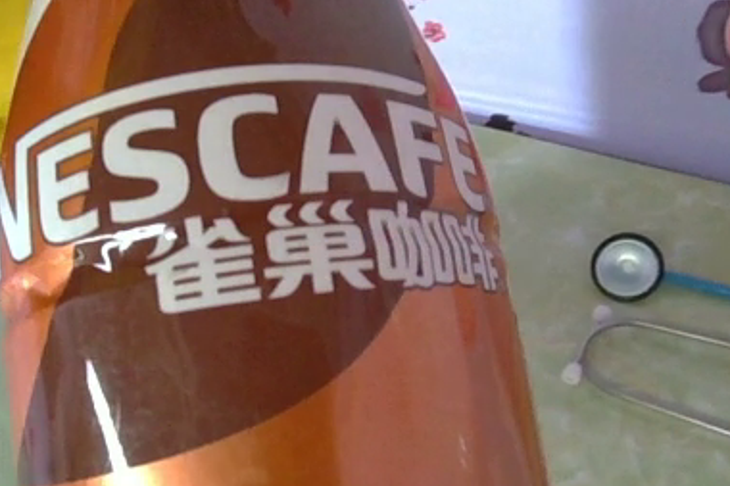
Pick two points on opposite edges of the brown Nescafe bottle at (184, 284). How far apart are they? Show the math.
Real size ≈ 4.9 cm
Opposite edges: (4, 302), (499, 255)
Size in the image = √((499 - 4)² + (302 - 255)²) = 497 px
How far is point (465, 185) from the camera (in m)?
0.076
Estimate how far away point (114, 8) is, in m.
0.070
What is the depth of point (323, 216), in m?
0.064
